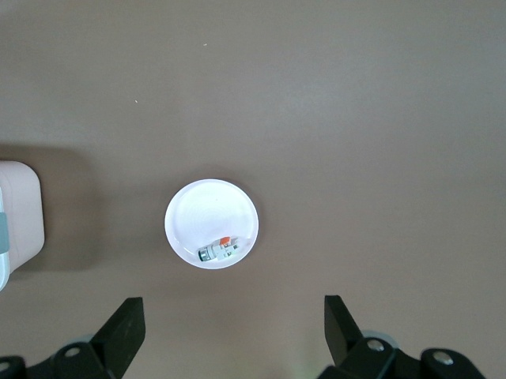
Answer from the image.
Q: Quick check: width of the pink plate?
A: 18.6 centimeters
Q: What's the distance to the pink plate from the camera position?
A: 61.2 centimeters
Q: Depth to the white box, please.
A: 52.8 centimeters
